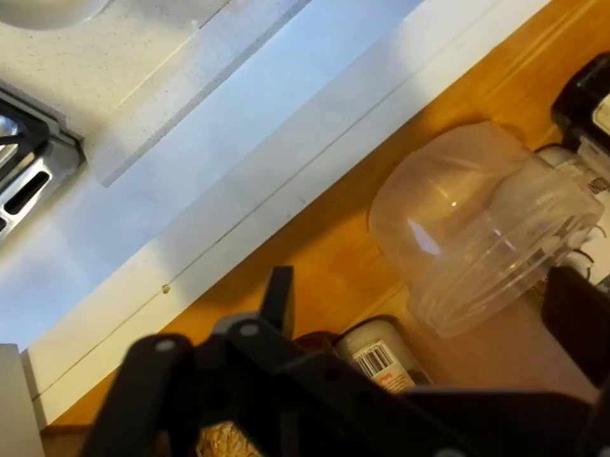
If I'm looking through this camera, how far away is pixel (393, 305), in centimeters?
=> 43.9cm
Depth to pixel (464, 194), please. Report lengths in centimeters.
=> 23.9cm
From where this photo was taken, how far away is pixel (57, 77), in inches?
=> 27.3in
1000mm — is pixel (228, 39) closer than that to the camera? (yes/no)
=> Yes
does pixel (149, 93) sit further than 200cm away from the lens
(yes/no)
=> No
